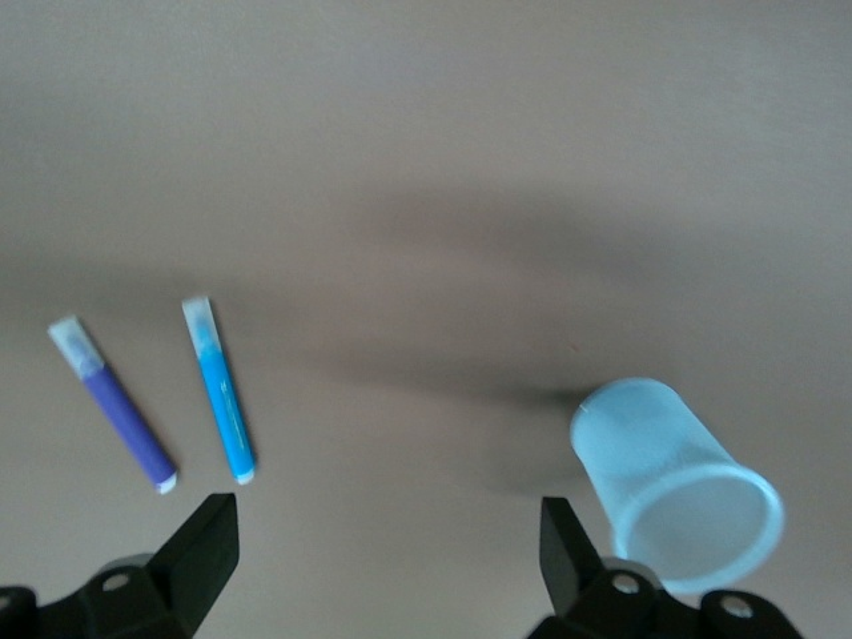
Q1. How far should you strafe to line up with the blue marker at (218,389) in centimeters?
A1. With respect to the gripper tips, the lateral displacement of the blue marker at (218,389) is 12.2 centimeters left.

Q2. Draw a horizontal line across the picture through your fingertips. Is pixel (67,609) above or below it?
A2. In the picture, pixel (67,609) is below the fingertips.

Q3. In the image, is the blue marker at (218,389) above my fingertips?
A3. Yes.

